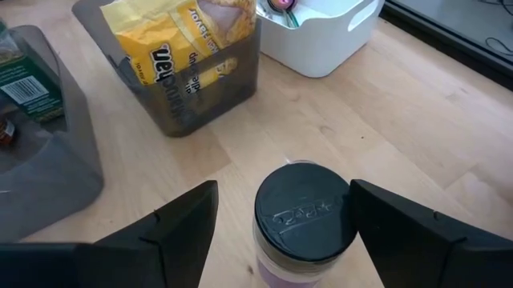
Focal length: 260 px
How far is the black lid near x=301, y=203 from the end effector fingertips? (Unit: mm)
10
